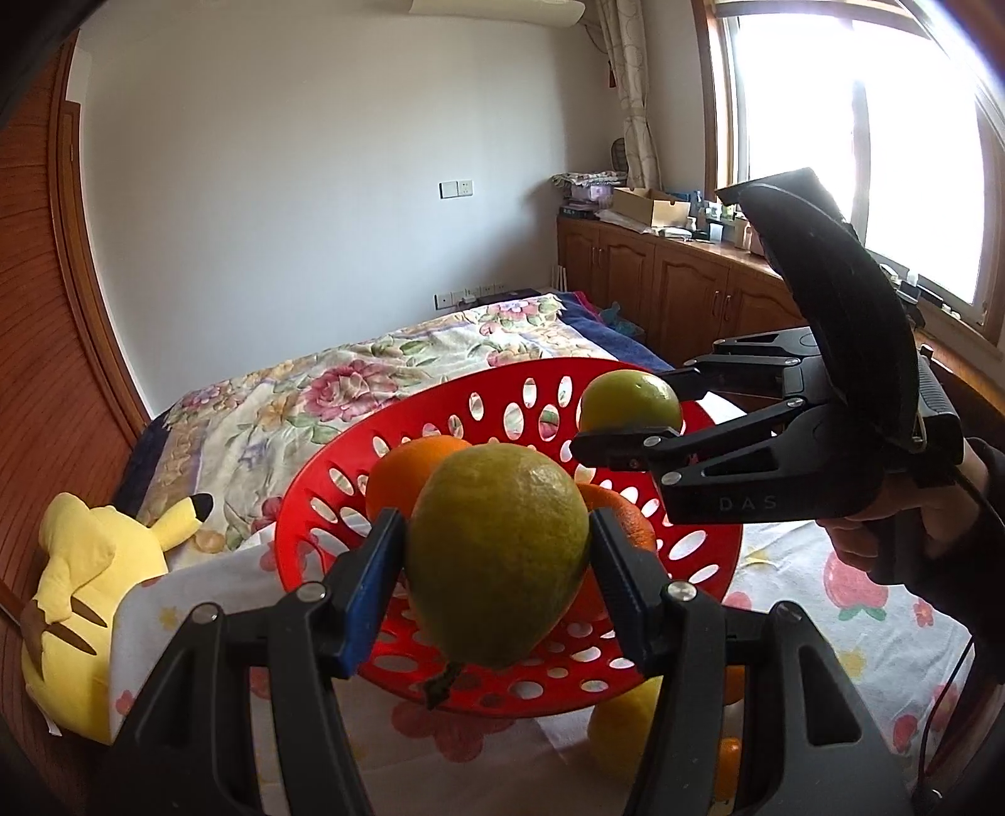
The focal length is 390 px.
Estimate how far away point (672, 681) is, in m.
0.050
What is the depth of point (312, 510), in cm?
18.8
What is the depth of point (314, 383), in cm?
101.3
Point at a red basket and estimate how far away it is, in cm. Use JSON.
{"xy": [598, 675], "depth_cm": 13.0}
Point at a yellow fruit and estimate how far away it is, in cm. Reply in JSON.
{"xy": [626, 398], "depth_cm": 17.4}
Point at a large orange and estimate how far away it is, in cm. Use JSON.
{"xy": [399, 474], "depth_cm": 19.6}
